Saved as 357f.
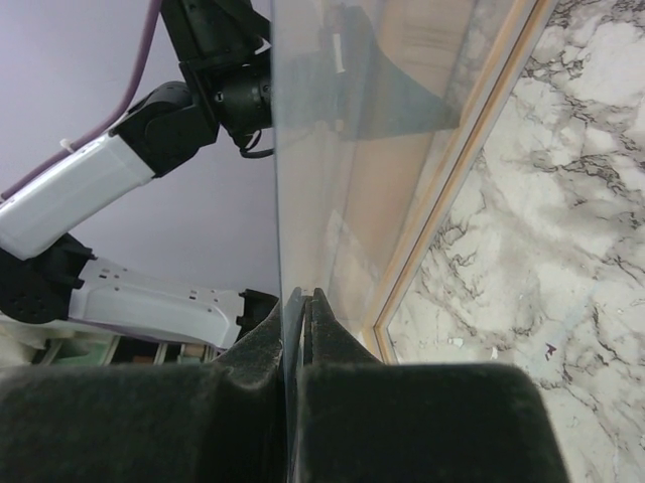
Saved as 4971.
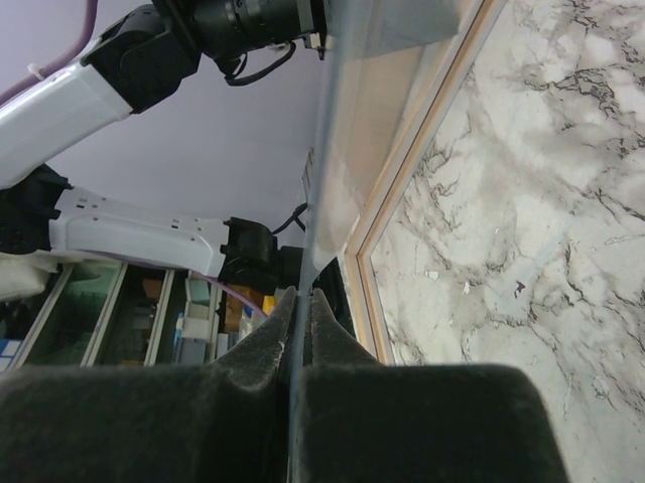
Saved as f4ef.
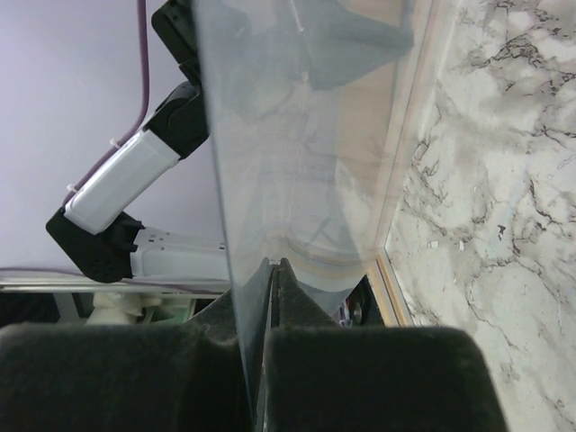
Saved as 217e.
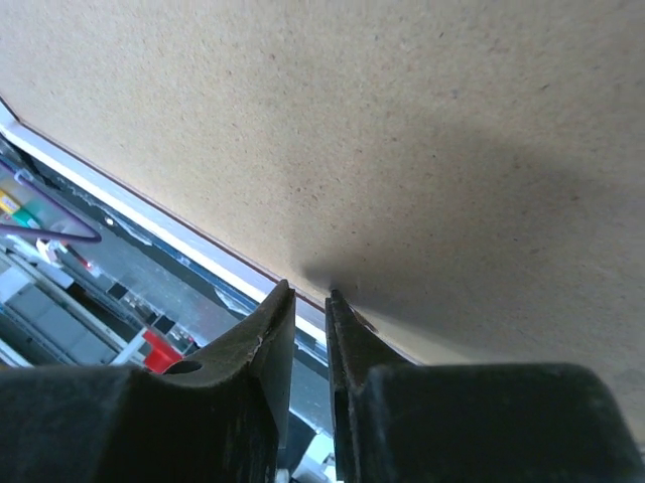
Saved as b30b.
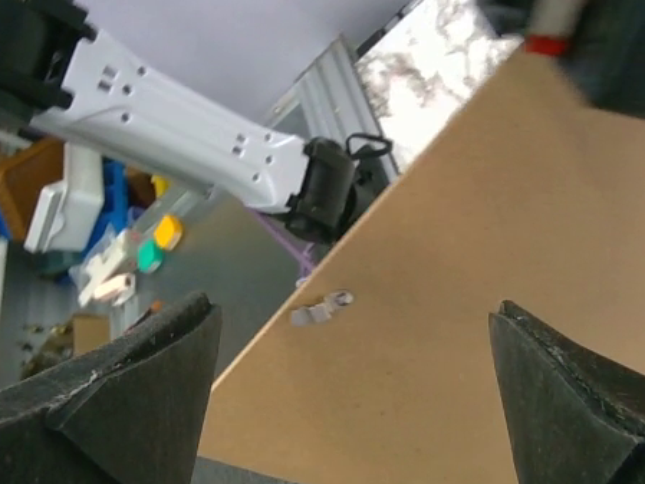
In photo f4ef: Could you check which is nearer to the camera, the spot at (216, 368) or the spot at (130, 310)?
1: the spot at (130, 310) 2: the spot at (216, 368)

2

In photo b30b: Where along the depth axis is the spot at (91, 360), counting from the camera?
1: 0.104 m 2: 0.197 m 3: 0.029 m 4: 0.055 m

1

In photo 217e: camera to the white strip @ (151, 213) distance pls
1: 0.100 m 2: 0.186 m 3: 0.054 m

2

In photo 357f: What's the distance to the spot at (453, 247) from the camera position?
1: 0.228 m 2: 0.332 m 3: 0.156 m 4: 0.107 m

2

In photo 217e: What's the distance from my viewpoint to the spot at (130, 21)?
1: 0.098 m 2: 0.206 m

1

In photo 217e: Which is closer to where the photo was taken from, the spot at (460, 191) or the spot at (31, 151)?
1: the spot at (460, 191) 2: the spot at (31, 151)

1

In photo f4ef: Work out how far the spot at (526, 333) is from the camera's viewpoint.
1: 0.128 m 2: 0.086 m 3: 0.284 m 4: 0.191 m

4

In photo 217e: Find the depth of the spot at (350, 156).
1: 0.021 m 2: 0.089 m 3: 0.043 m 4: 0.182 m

2

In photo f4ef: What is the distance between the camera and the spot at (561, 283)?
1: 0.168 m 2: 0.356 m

1

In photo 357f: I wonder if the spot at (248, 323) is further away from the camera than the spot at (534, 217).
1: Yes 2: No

1

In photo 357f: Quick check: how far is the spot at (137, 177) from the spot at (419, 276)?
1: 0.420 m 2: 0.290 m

2

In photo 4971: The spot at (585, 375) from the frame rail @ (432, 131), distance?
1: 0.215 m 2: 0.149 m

1

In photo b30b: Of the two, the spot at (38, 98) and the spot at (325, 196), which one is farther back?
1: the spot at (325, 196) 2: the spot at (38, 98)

1

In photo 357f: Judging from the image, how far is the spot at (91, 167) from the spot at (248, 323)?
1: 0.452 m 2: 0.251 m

2

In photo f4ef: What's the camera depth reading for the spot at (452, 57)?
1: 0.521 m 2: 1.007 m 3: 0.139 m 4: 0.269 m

4

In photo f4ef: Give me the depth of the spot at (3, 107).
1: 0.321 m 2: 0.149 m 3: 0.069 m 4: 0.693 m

4

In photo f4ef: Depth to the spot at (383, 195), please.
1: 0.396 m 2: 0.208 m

1

